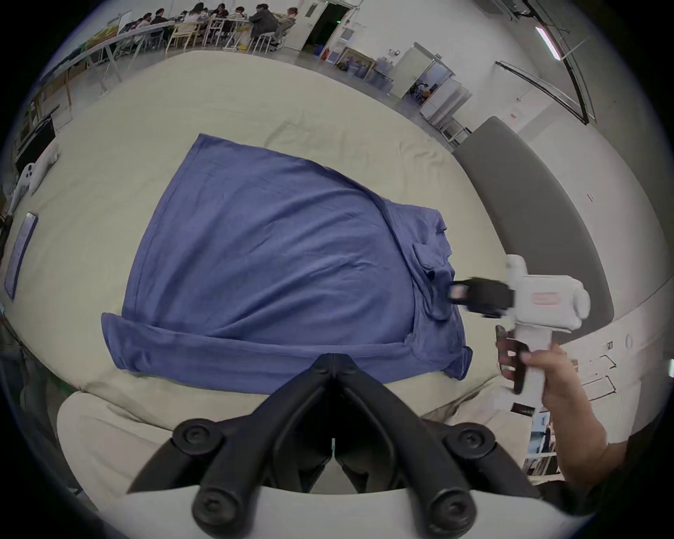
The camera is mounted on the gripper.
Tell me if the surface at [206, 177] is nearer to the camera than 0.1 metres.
No
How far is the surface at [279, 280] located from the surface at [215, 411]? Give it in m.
A straight line from the surface at [279, 280] to the surface at [215, 411] would be 0.173 metres long.
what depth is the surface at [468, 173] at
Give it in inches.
The surface at [468, 173] appears at a camera distance of 43.1 inches.
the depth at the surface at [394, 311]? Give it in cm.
The estimated depth of the surface at [394, 311] from the camera is 30.0 centimetres.
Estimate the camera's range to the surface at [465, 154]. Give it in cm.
The surface at [465, 154] lies at roughly 110.9 centimetres from the camera.
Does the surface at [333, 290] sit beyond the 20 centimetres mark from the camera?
Yes
